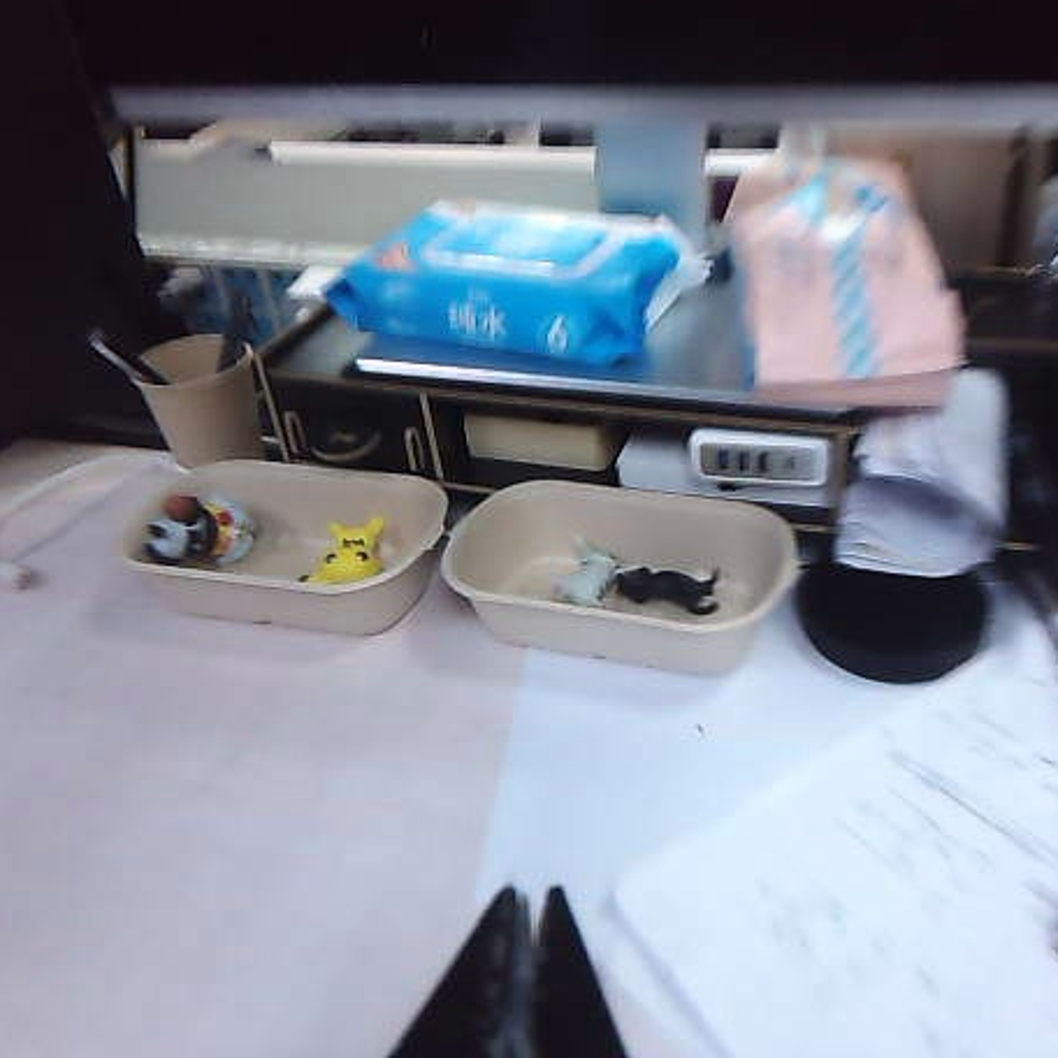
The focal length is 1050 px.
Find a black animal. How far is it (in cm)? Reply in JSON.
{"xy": [641, 583], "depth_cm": 60.2}
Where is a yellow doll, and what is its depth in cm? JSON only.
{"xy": [353, 560], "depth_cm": 62.6}
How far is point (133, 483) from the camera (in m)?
0.76
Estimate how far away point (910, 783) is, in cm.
49.2
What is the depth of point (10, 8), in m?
0.61
